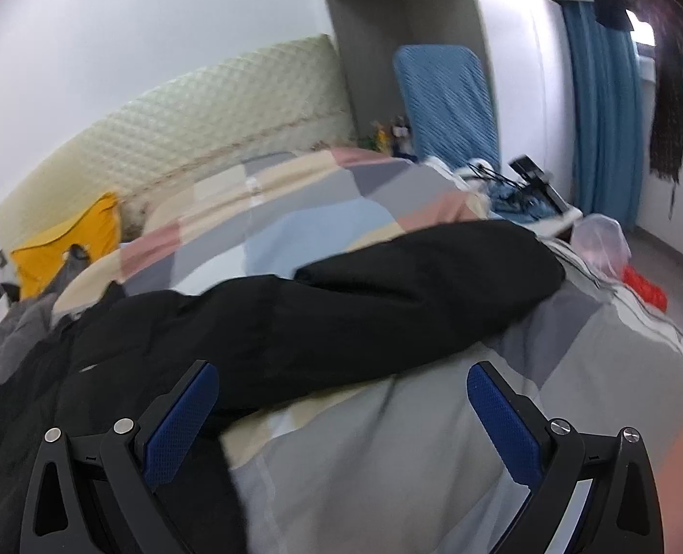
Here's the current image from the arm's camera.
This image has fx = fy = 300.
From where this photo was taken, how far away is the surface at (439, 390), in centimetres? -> I'd say 23.7 cm.
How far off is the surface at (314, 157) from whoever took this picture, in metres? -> Close to 0.787 m.
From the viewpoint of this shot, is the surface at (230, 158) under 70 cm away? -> no
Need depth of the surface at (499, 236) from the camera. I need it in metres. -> About 0.311 m from the camera.
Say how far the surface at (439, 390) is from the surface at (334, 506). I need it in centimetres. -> About 13.3 cm apart.
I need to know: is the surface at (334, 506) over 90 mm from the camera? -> yes
